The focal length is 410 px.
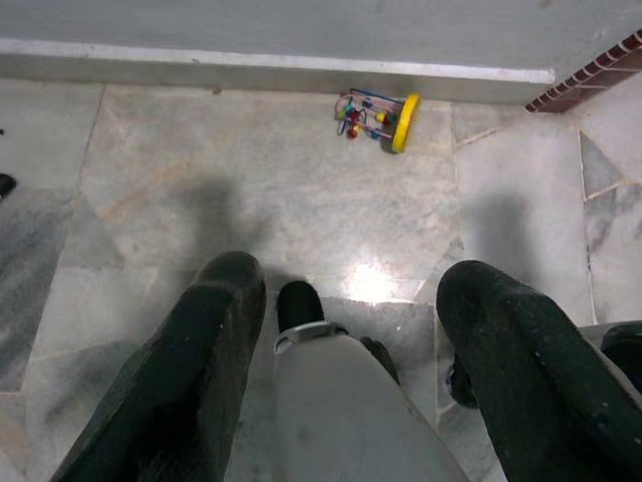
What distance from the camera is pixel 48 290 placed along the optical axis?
0.65m

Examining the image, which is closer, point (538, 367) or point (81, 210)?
point (538, 367)

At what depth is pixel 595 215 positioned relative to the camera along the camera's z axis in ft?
2.26

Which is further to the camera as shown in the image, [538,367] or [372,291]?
[372,291]

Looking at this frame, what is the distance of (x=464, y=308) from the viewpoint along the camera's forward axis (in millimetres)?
90

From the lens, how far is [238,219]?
66.8 centimetres

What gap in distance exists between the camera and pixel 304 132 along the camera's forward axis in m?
0.68

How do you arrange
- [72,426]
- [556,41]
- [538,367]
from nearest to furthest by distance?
1. [538,367]
2. [556,41]
3. [72,426]

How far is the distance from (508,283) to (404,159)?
0.62m

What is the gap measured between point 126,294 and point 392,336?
1.418 feet

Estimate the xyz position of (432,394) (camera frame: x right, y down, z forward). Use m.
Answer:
(0.178, 0.248, 0.661)

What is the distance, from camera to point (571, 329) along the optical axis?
67 mm

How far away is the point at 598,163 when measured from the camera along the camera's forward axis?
0.69 metres

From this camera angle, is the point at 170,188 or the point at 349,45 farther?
the point at 170,188

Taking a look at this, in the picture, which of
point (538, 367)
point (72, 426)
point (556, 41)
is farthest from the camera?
point (72, 426)

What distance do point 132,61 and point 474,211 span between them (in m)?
0.58

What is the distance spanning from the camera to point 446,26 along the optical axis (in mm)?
497

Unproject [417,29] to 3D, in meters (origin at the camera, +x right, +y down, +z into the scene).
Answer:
(0.118, -0.261, 0.507)

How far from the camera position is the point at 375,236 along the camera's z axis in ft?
2.20

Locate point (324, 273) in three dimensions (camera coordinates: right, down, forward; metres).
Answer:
(0.003, 0.054, 0.667)

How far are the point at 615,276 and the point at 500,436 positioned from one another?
761 millimetres

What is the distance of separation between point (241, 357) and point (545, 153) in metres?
0.74

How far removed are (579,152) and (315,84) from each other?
459 millimetres
